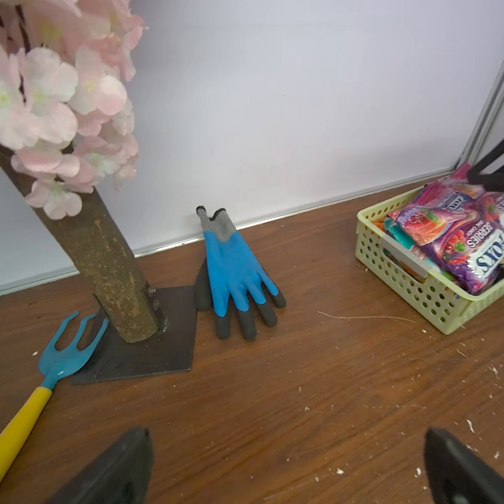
Q: Do you need to move left to be aligned with the pale yellow-green basket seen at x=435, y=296?
A: No
Q: how far forward must the claw go to be level with the pale yellow-green basket
Use cm.
A: About 26.9 cm
